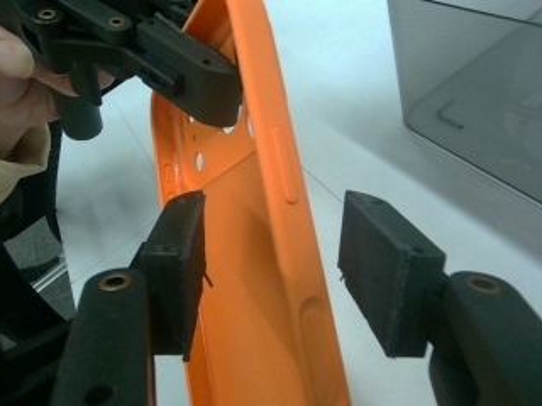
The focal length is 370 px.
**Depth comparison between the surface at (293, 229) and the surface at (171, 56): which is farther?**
The surface at (171, 56) is more distant.

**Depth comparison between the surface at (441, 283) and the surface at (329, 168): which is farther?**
The surface at (329, 168) is more distant.

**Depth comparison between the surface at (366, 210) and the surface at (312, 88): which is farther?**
The surface at (312, 88) is more distant.

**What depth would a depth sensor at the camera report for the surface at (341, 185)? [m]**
Its depth is about 0.253 m.

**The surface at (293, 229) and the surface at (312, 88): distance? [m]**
The distance is about 0.264 m.

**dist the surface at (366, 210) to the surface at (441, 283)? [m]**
About 0.022 m.

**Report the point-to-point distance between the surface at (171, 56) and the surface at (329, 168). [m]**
Just about 0.169 m.

